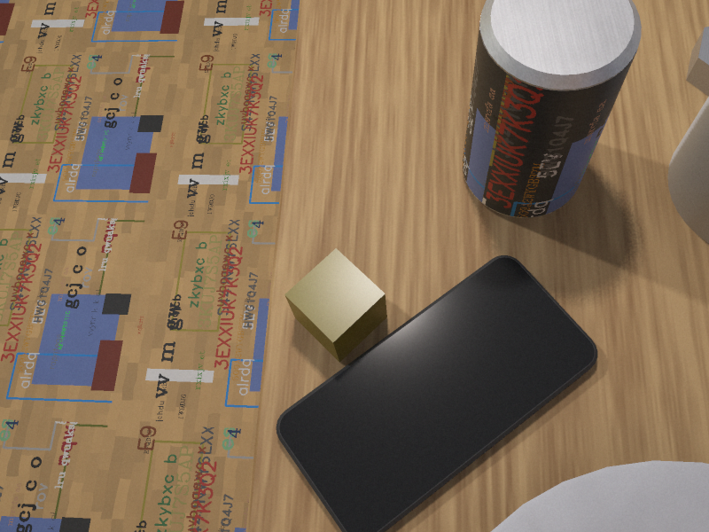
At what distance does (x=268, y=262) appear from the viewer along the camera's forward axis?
110.1 cm

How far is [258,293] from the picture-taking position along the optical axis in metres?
1.082

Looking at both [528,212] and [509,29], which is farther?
[528,212]

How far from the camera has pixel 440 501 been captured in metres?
0.345

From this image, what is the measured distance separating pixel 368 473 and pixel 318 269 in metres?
0.101

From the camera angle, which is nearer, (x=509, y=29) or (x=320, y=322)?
(x=509, y=29)

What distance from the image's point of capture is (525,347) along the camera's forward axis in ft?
1.192

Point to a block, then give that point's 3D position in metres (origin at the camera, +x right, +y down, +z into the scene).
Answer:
(338, 304), at (-0.008, 0.019, 0.351)

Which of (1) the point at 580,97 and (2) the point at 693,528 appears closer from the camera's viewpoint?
(1) the point at 580,97

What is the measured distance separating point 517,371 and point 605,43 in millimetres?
158

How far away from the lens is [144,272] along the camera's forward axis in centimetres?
110.9

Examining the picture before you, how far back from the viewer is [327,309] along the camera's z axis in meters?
0.350

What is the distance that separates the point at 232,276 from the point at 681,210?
0.793 meters

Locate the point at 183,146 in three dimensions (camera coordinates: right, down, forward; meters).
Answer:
(-0.280, -0.196, 1.194)

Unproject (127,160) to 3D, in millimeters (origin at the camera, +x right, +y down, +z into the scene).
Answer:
(-372, -172, 1191)

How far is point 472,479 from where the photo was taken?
0.348 metres

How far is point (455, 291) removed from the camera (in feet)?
1.239
